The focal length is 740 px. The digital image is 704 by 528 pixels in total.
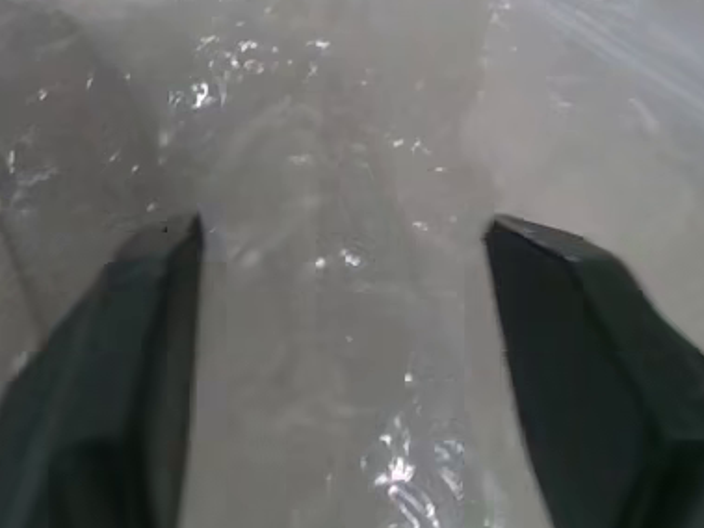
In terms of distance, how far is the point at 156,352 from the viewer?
7.0 centimetres

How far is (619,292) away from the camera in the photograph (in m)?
0.081

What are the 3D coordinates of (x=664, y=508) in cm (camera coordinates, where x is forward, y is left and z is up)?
(7.0, -2.8, -2.2)

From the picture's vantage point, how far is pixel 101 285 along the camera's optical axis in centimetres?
7.6

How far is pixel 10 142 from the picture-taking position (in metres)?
0.130

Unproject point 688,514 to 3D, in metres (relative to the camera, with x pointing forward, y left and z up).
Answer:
(0.071, -0.030, -0.022)

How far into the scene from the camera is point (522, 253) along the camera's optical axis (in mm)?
95

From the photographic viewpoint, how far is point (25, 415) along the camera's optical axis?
65 millimetres

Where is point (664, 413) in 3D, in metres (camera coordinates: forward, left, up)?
(0.069, -0.028, -0.013)

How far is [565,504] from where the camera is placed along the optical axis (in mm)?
82

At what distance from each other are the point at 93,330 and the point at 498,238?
0.183ft

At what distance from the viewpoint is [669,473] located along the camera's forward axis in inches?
2.70

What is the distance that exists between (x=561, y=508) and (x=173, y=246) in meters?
0.051

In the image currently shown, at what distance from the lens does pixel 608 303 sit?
3.11 inches
